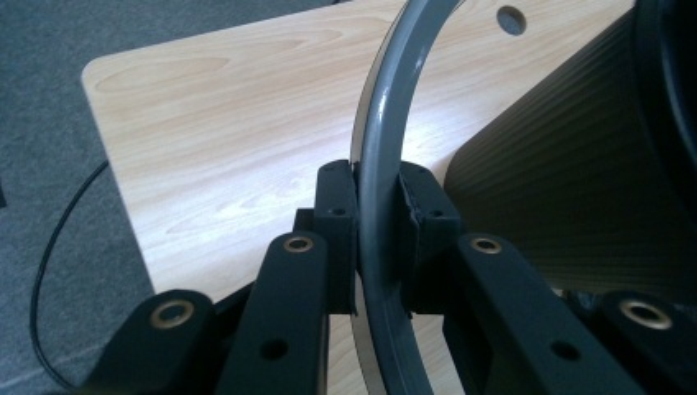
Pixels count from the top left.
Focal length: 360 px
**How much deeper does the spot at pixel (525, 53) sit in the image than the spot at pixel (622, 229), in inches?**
11.6

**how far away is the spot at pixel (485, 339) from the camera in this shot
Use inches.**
2.6

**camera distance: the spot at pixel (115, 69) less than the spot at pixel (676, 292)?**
No

